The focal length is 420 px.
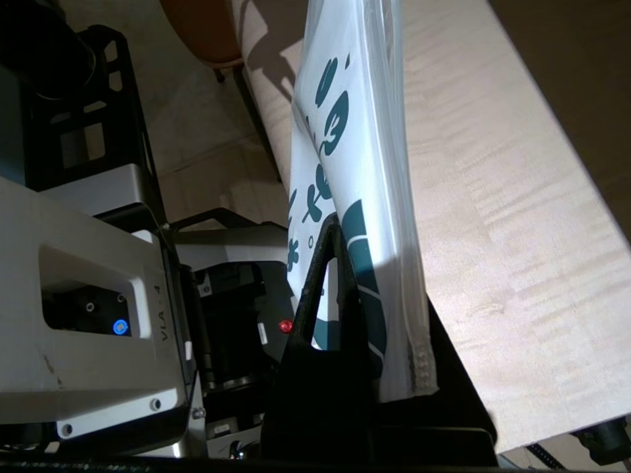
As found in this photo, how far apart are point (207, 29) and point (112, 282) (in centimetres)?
59.7

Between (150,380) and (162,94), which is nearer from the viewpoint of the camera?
(150,380)

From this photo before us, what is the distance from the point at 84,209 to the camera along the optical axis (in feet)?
1.645

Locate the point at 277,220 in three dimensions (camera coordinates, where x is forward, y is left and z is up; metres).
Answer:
(1.219, 0.108, 0.047)

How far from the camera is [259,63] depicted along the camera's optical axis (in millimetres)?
384

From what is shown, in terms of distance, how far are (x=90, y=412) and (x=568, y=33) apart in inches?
22.13

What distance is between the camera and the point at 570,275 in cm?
28.5

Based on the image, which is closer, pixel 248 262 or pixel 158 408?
pixel 158 408

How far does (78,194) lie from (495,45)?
476mm

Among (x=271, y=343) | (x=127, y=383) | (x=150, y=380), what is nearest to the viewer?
(x=127, y=383)

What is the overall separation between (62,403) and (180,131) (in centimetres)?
119.7

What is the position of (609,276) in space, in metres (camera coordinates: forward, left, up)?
(0.280, -0.199, -0.027)

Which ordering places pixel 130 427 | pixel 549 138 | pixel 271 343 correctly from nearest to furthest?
pixel 549 138, pixel 130 427, pixel 271 343

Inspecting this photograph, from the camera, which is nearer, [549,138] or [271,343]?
[549,138]

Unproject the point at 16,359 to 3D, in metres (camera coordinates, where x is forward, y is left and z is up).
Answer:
(0.247, 0.176, -0.072)

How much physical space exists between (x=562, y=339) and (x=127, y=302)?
1.333ft

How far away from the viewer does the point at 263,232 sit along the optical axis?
3.044ft

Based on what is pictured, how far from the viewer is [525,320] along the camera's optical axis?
11.15 inches

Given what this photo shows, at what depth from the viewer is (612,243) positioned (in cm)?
28.5

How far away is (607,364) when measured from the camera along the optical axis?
0.267 meters

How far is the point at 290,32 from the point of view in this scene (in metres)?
0.385

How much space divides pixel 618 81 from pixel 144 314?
1.506ft

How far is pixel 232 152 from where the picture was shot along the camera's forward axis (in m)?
1.318
